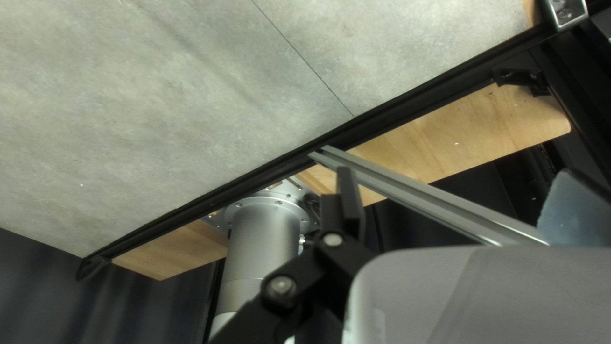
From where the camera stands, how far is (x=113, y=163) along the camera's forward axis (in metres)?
0.43

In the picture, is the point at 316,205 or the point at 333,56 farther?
the point at 316,205

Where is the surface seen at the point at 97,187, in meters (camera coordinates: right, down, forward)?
(-0.281, 0.018, 0.469)

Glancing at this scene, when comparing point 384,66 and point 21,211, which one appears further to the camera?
point 21,211

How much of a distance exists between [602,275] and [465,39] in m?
0.26

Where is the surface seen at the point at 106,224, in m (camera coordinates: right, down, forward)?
(-0.314, 0.080, 0.546)

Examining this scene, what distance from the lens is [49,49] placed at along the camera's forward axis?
306 millimetres

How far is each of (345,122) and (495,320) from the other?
0.996 feet

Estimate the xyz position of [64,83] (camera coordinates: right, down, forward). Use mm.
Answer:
(-234, -89, 335)

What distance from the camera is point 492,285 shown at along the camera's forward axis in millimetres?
73

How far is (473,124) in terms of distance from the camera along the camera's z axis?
0.36 meters

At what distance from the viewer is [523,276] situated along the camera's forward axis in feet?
0.24

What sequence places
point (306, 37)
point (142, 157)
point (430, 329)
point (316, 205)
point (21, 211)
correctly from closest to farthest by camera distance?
point (430, 329)
point (306, 37)
point (142, 157)
point (316, 205)
point (21, 211)

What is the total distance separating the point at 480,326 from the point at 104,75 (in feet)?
1.19

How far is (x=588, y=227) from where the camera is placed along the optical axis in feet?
0.37

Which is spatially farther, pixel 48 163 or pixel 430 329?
pixel 48 163

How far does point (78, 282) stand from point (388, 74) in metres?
0.65

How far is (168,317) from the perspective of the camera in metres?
0.75

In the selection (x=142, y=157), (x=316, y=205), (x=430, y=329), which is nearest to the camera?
(x=430, y=329)

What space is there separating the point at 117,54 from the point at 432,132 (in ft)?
1.04

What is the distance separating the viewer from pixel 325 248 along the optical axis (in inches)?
4.15

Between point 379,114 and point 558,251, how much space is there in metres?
0.27

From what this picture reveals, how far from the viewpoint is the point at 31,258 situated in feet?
1.92
